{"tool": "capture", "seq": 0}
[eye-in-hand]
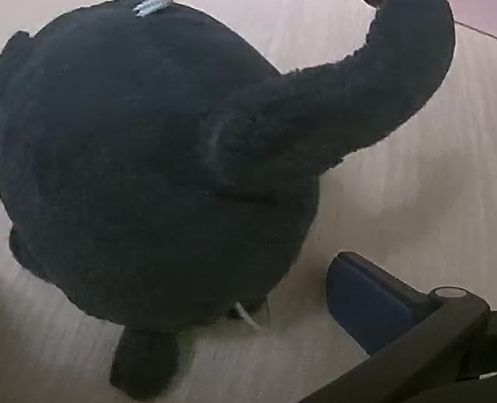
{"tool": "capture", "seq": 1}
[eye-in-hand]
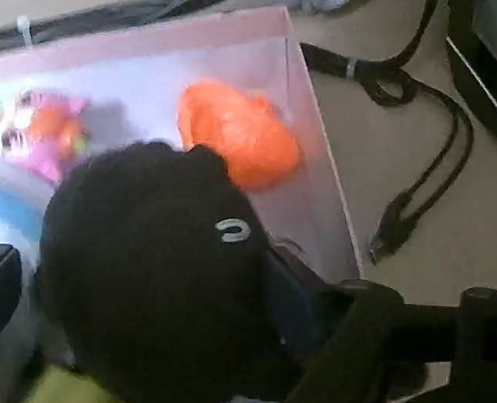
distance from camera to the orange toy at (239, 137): 9.6 inches
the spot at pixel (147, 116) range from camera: 10.0 inches
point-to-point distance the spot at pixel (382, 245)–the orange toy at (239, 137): 3.0 inches
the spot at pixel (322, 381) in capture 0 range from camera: 5.8 inches
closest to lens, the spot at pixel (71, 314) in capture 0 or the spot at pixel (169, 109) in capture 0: the spot at pixel (169, 109) in capture 0
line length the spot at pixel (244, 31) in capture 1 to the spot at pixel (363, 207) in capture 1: 3.5 inches
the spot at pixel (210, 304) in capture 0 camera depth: 4.3 inches
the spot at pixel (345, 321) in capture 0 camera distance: 5.2 inches
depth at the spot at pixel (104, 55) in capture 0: 4.3 inches
